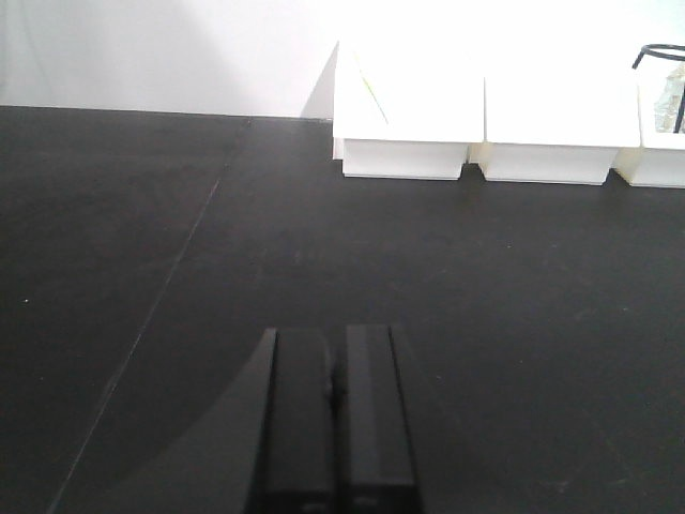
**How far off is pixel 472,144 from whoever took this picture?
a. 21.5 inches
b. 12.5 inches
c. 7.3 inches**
a.

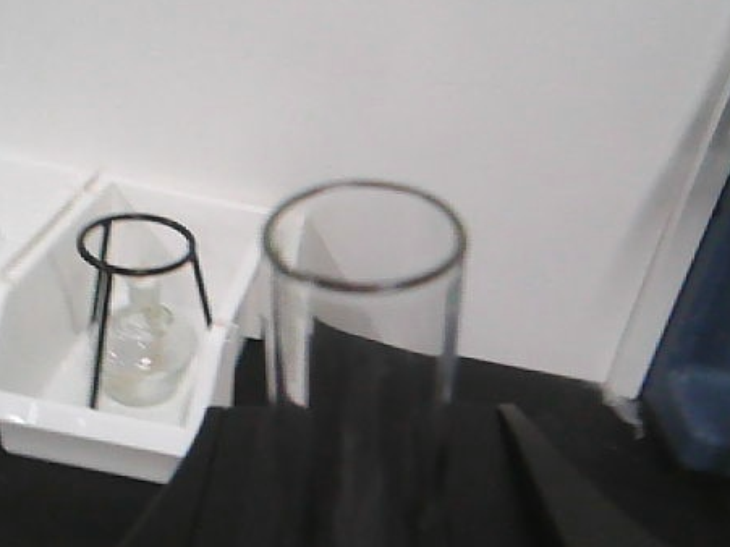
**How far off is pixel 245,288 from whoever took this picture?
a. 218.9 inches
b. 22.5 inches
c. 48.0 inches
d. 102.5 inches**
b.

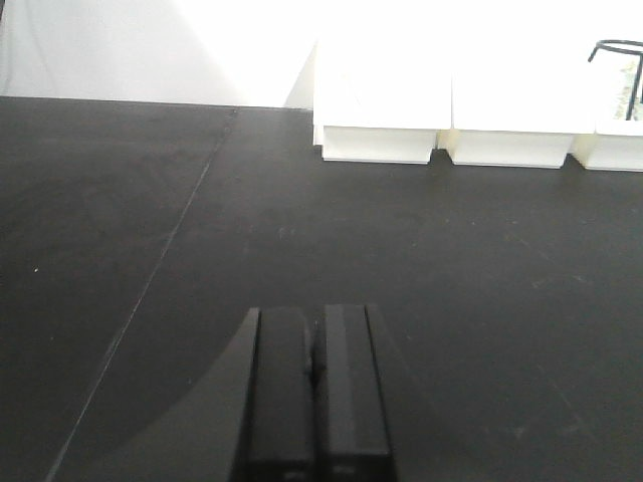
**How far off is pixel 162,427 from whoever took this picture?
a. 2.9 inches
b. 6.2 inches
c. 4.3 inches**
a.

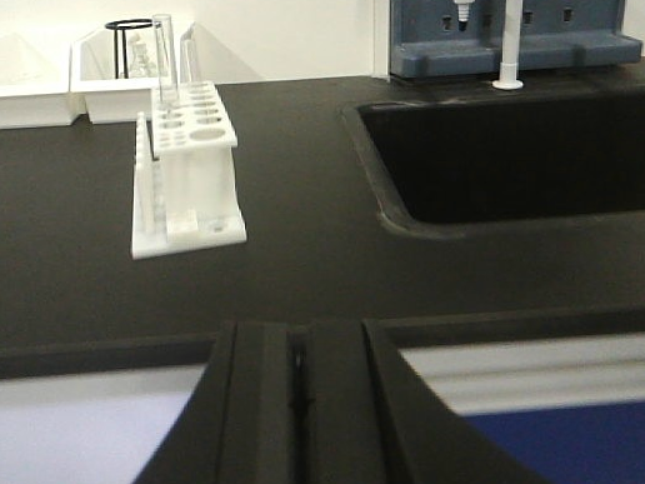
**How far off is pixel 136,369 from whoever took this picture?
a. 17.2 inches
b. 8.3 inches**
a.

